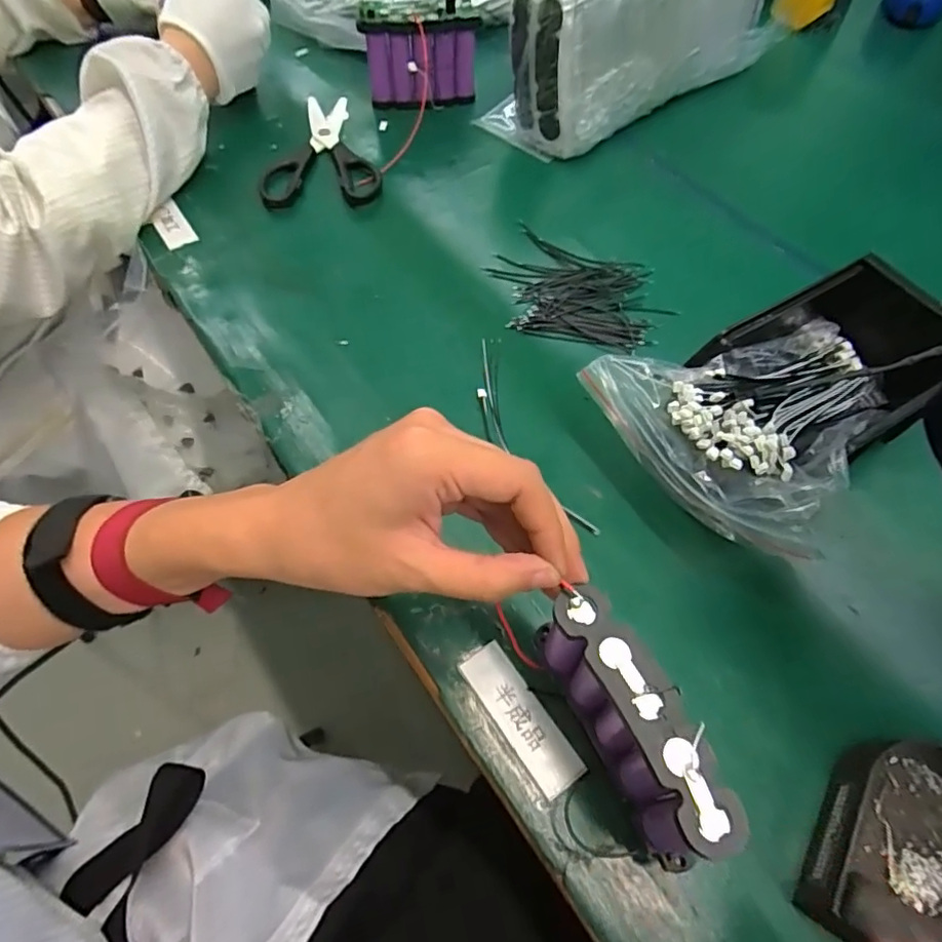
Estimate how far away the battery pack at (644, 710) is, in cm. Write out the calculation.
Edge pixels: (563, 589), (714, 860)
True size parallel to the image plane ≈ 13.7 cm
Size in the image = √((714 - 563)² + (860 - 589)²) = 310 px
Focal length ≈ 580 px
Distance = focal length · true size / size in the image = 580 · 13.7 / 310 = 25.6 cm
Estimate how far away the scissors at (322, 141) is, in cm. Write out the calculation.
Edge pixels: (259, 181), (382, 181)
True size parallel to the image plane ≈ 12.2 cm
Size in the image = 382 - 259 = 123 px
Distance = focal length · true size / size in the image = 580 · 12.2 / 123 = 57.5 cm
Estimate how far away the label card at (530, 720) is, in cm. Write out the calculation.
Edge pixels: (472, 650), (568, 788)
True size parallel to the image plane ≈ 9.1 cm
Size in the image = √((568 - 472)² + (788 - 650)²) = 168 px
Distance = focal length · true size / size in the image = 580 · 9.1 / 168 = 31.4 cm
